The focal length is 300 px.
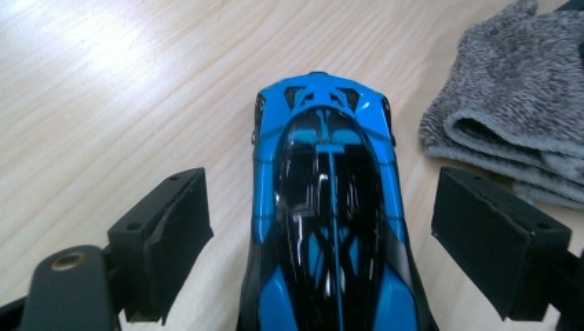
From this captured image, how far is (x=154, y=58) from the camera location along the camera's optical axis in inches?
7.46

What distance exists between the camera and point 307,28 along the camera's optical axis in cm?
20.7

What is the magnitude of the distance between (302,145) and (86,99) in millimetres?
136

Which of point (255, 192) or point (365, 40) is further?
point (365, 40)

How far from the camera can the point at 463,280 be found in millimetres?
132

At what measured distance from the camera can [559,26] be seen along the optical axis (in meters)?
0.148

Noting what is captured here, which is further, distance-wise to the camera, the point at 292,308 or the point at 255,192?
the point at 255,192

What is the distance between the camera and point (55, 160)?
15.4cm

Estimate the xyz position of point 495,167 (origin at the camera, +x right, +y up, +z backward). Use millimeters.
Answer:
(96, -1, -141)

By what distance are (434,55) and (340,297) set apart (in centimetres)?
17.3

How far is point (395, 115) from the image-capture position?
17.4 centimetres

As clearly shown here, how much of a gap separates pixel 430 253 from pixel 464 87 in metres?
0.085

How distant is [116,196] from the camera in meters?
0.146

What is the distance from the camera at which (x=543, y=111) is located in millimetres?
130

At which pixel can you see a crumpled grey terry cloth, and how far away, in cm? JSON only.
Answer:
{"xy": [522, 104], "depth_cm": 13.4}

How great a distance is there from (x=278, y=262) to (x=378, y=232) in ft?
0.124

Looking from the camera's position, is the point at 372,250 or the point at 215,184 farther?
the point at 215,184

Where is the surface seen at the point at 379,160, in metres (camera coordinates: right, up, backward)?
(0.037, 0.002, -0.127)
